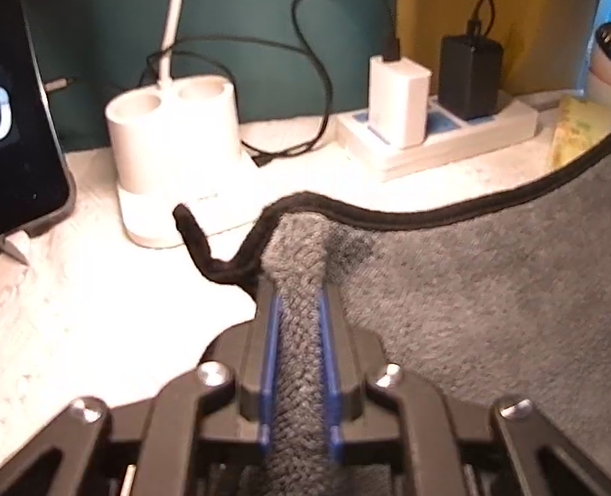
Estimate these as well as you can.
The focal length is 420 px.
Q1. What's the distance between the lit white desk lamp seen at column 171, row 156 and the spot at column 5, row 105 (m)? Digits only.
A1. 0.129

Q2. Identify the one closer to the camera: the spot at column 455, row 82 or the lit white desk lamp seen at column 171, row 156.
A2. lit white desk lamp seen at column 171, row 156

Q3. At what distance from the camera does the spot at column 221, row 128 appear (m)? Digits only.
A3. 0.266

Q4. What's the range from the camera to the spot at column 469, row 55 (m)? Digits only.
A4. 0.281

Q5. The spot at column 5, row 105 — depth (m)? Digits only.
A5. 0.217

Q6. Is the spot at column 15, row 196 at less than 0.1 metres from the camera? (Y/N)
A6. N

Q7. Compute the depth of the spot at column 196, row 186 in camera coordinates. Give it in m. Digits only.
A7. 0.273

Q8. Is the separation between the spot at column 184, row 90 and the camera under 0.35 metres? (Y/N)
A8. Y

